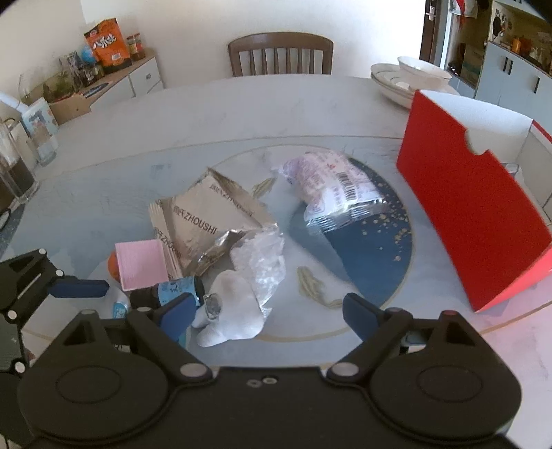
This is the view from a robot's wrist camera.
Q: i need the depth for the spot at pixel (459, 88)
[A] 18.1 centimetres [B] 84.8 centimetres [C] 39.2 centimetres [D] 183.2 centimetres
A: [D] 183.2 centimetres
Q: 20 centimetres — is the spot at pixel (227, 174) closer than that to the camera?
[A] No [B] Yes
A: [A] No
Q: The spot at pixel (198, 380) and the spot at pixel (309, 280): which of them is farther from the lens?
[A] the spot at pixel (309, 280) [B] the spot at pixel (198, 380)
A: [A] the spot at pixel (309, 280)
Q: How far back from the spot at pixel (236, 333) is the spot at pixel (264, 93) along the optical axis?
[A] 28.9 centimetres [B] 18.0 centimetres
A: [A] 28.9 centimetres
Q: how far away is the spot at pixel (65, 163) from the camera in this shot
[A] 38.7 centimetres [B] 96.7 centimetres [C] 24.5 centimetres [D] 61.2 centimetres
A: [A] 38.7 centimetres
